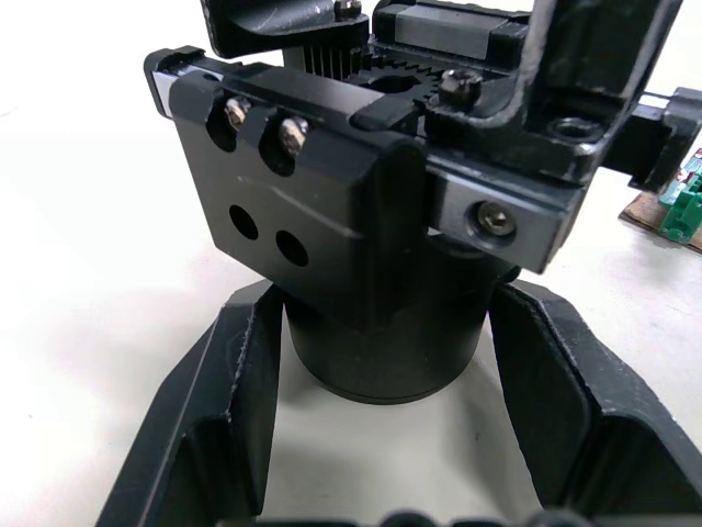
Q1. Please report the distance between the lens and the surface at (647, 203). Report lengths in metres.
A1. The surface at (647, 203) sits about 0.148 metres away.

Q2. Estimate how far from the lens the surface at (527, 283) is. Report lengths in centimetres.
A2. I'd say 8.4 centimetres.

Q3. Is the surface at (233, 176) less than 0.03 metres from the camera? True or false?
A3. false

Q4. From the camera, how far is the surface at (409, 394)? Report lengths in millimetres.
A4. 85 millimetres or so.

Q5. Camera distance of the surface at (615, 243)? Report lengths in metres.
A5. Estimated at 0.137 metres.

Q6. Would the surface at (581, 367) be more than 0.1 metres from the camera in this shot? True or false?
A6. false

